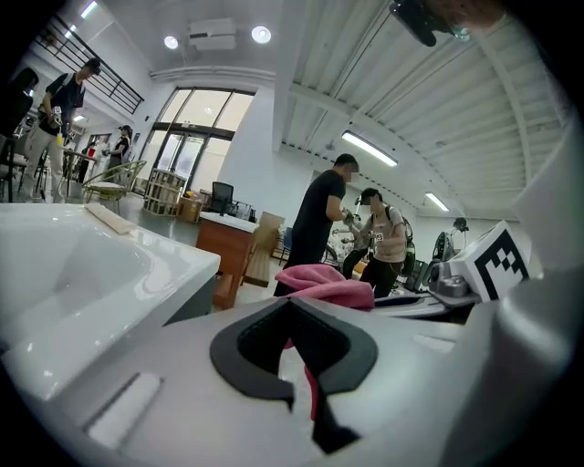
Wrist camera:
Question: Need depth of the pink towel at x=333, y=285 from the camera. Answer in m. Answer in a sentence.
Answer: The depth is 0.14 m.

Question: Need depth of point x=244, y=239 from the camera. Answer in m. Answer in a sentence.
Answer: The depth is 0.94 m.

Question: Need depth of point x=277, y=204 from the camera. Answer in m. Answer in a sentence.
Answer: The depth is 3.55 m.

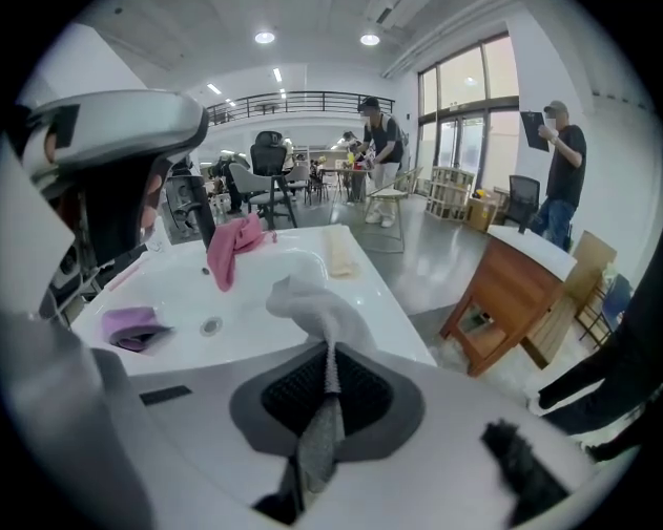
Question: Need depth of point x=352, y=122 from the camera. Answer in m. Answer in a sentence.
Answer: The depth is 4.24 m.

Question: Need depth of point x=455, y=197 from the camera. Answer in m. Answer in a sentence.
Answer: The depth is 2.15 m.

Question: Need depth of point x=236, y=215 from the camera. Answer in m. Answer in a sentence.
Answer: The depth is 2.59 m.

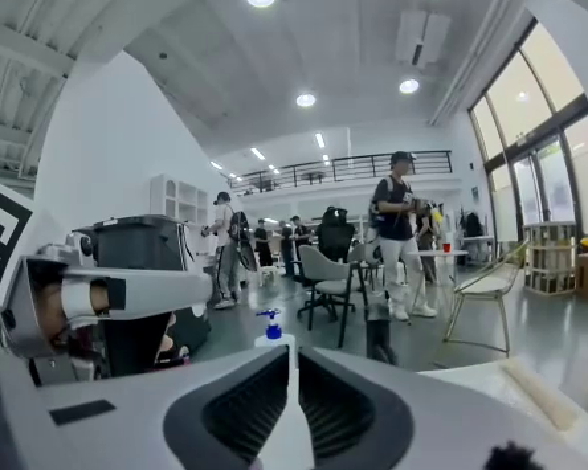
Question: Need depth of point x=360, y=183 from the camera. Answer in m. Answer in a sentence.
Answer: The depth is 5.60 m.

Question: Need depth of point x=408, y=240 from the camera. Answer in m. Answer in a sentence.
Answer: The depth is 1.77 m.

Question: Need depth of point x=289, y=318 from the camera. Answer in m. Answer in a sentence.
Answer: The depth is 2.06 m.

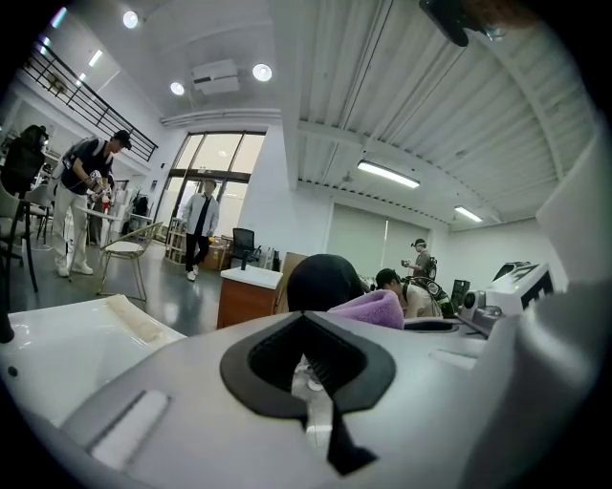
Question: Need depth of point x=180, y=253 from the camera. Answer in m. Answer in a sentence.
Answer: The depth is 2.32 m.

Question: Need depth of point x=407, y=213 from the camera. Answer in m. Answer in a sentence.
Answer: The depth is 3.85 m.

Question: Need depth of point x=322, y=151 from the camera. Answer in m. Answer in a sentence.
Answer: The depth is 2.43 m.

